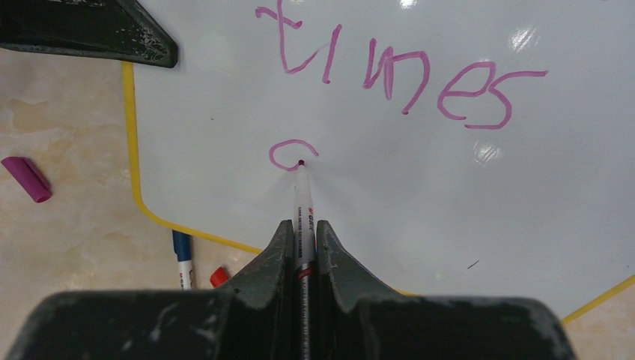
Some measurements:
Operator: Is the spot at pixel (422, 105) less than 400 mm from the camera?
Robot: yes
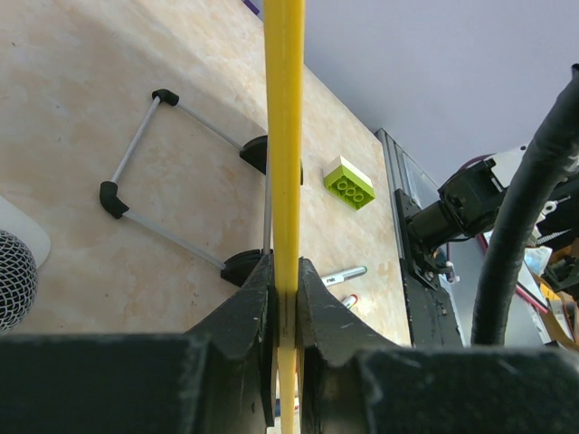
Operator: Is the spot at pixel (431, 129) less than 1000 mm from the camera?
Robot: yes
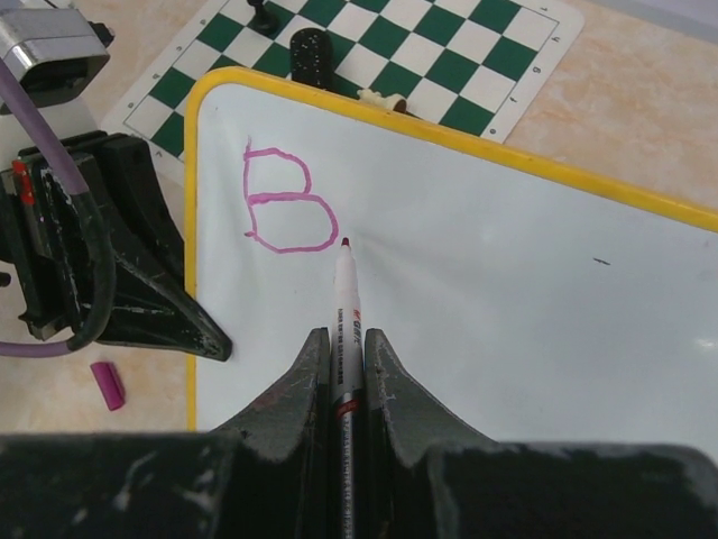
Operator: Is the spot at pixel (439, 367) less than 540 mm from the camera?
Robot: yes
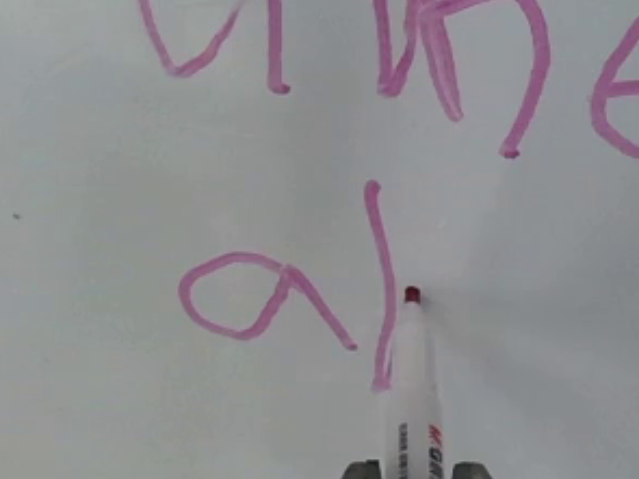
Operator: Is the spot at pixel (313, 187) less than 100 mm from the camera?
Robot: no
